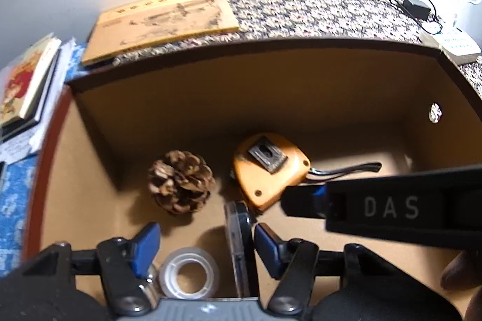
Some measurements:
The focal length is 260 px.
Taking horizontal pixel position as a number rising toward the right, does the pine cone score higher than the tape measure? no
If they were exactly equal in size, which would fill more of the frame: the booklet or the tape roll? the tape roll
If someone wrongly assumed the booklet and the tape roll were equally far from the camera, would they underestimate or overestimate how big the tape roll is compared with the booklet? overestimate
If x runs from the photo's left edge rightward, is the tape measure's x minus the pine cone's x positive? yes
